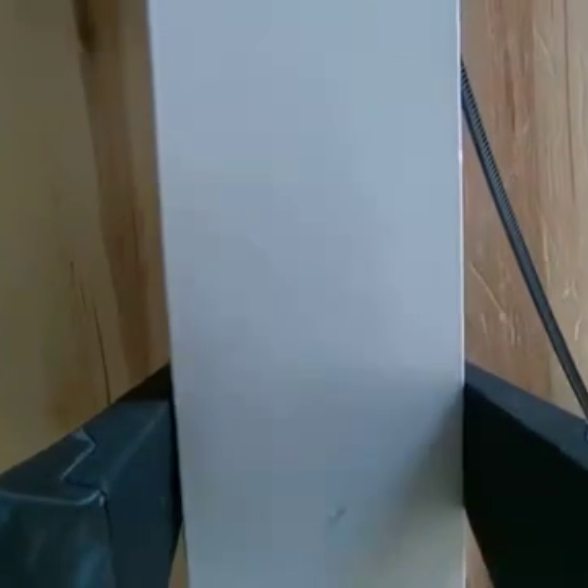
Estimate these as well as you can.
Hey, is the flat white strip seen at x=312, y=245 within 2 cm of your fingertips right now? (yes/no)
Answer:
no
